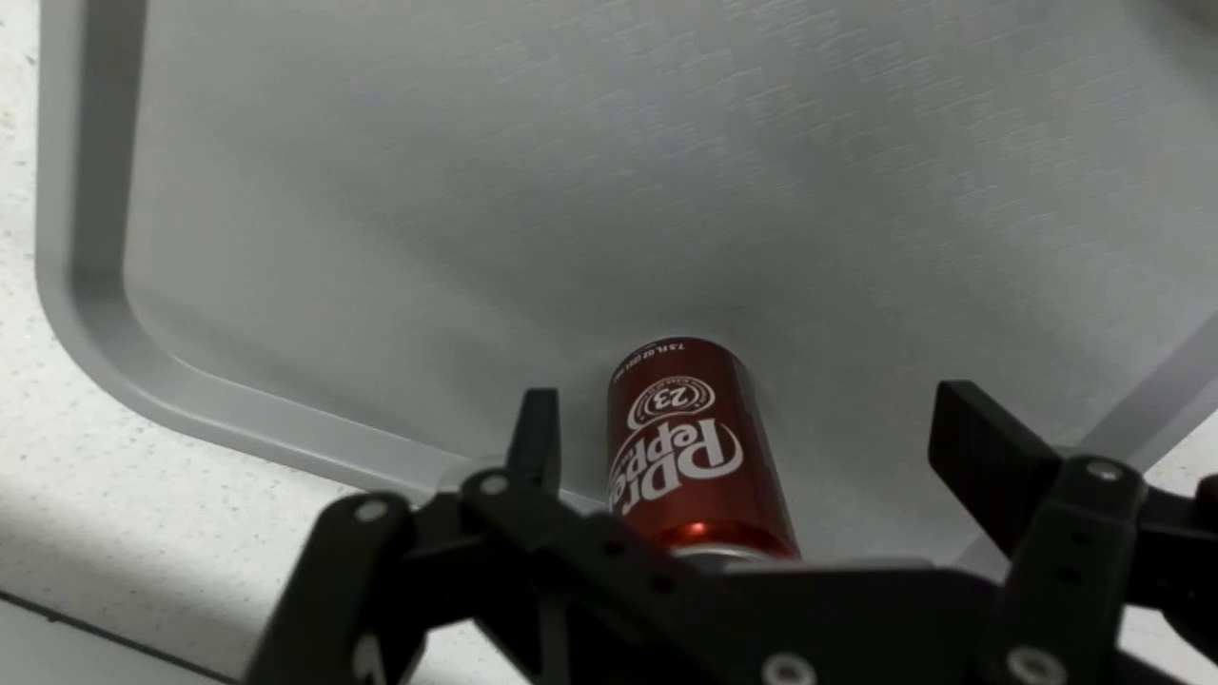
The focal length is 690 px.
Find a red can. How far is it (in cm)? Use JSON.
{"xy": [696, 493], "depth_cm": 19.2}
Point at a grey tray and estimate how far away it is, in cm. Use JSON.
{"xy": [395, 203], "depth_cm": 23.9}
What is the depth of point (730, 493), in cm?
19.3
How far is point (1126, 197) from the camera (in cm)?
23.8
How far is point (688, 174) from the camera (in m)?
0.23
